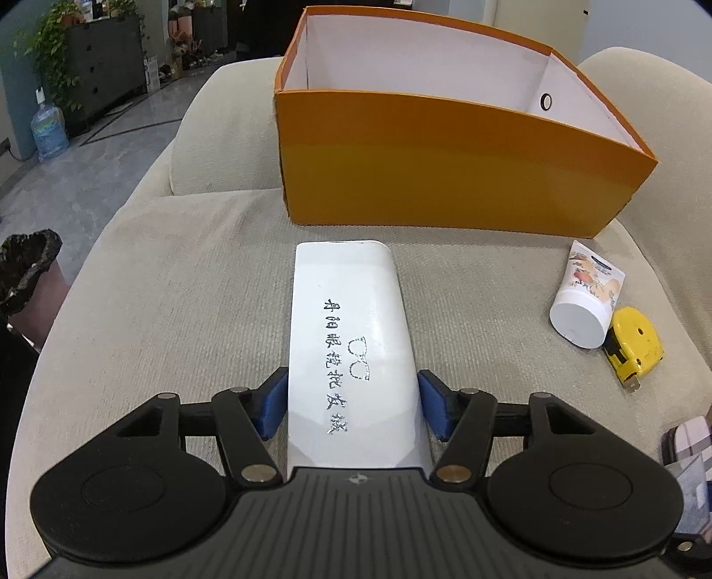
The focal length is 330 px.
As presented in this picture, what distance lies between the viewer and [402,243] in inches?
9.58

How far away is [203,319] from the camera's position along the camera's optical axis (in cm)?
19.4

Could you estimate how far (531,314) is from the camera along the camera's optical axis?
205 mm

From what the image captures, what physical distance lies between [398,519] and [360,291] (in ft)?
0.378

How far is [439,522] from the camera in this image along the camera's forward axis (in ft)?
0.169

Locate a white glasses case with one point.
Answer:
[349, 348]

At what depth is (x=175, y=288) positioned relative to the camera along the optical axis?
8.23 inches

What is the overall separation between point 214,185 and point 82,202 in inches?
50.05

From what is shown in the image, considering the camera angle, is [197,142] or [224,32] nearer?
[197,142]

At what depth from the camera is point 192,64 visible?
329.2 centimetres

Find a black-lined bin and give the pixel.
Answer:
(27, 272)

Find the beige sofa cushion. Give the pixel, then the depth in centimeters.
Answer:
(187, 312), 19.7 centimeters

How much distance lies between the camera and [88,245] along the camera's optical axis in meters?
0.838

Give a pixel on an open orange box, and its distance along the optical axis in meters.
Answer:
[445, 165], 0.202 meters

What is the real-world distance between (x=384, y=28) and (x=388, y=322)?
0.322 m

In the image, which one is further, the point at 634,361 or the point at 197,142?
the point at 197,142

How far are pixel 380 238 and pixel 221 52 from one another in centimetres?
590.0

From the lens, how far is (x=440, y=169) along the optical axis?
0.206 metres

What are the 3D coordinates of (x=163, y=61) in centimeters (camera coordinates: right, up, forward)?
(-230.4, 280.0, 265.6)

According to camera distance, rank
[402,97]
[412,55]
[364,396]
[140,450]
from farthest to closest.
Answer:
[412,55], [402,97], [364,396], [140,450]

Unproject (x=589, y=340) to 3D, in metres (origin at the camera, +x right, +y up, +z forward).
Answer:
(0.148, -0.026, 0.176)
